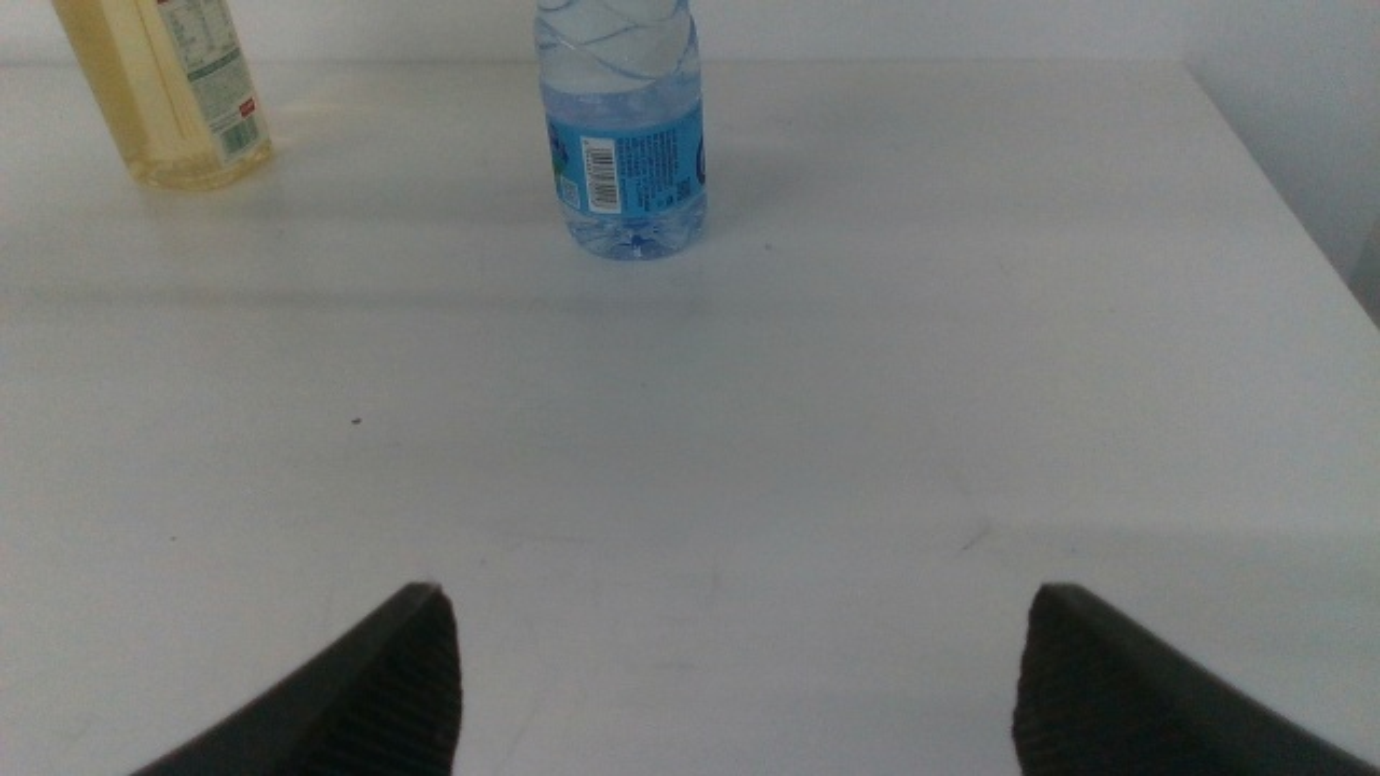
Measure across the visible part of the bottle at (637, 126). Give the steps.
Actual size ≈ 6.2 cm
Edge pixels: (548, 131), (701, 124)
Size in pixels = sqrt((701 - 548)^2 + (131 - 124)^2) = 153 px
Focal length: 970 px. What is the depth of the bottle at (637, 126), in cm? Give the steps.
Depth = focal length * actual size / size in pixels = 970 * 6.2 / 153 = 39.3 cm
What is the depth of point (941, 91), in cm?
54.3
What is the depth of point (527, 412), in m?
0.345
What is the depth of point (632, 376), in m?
0.358
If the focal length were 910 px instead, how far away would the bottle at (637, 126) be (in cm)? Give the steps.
Depth = focal length * actual size / size in pixels = 910 * 6.2 / 153 = 36.9 cm
